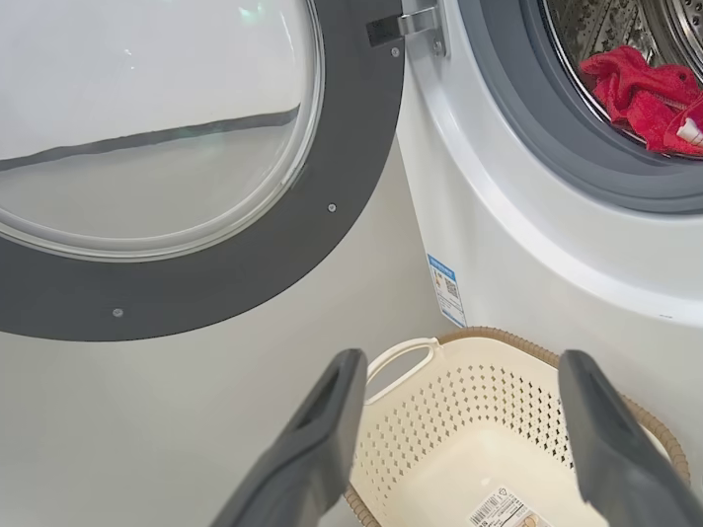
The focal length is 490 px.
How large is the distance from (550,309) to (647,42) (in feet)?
1.060

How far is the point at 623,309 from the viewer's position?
0.339m

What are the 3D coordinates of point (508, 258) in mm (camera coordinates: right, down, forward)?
(151, -6, 447)

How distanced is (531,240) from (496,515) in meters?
0.271

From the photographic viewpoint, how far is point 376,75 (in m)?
0.435

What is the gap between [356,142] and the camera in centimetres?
46.1

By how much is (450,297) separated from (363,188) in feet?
0.659

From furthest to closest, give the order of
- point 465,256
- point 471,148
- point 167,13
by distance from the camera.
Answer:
point 465,256, point 471,148, point 167,13

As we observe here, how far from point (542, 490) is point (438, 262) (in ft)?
0.927

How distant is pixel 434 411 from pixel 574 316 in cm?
19.5

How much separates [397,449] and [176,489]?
0.899ft

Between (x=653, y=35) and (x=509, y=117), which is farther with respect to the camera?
(x=653, y=35)

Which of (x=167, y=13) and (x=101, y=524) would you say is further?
(x=101, y=524)

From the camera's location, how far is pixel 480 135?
43.7 cm

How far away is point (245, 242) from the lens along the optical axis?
0.464 m

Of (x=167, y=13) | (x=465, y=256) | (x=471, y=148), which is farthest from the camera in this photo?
(x=465, y=256)

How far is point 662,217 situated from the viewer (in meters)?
0.296

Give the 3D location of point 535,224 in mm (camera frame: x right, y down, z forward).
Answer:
(166, -36, 417)

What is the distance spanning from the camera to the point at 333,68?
0.424 m

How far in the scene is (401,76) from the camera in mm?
441

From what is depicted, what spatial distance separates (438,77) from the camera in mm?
455

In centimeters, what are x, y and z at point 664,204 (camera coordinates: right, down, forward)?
(20.4, -4.0, 28.3)

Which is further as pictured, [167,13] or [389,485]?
[389,485]
